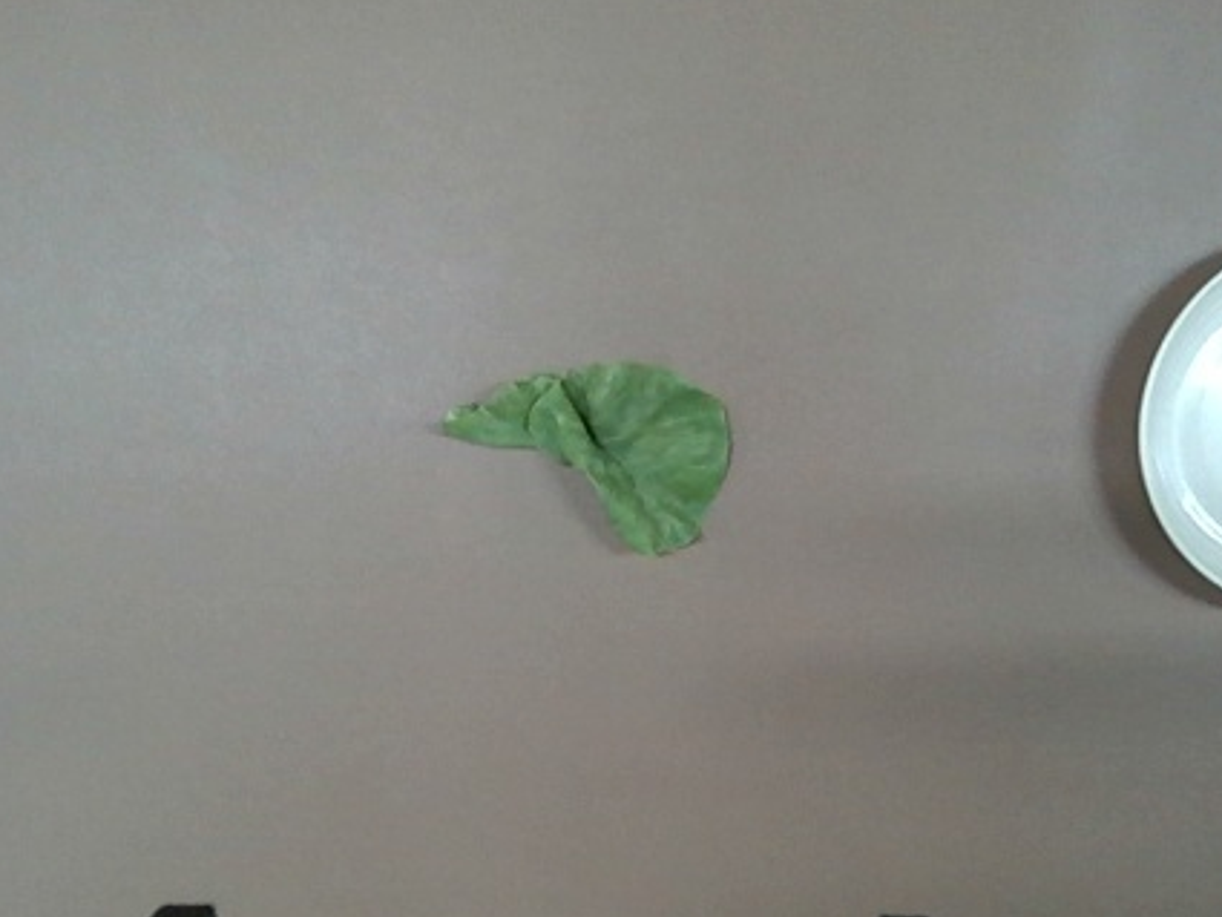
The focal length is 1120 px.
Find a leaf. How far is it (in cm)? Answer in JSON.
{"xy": [651, 438], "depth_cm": 59.0}
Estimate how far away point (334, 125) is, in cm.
57.6
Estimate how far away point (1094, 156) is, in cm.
57.3
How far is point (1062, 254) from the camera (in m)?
0.579
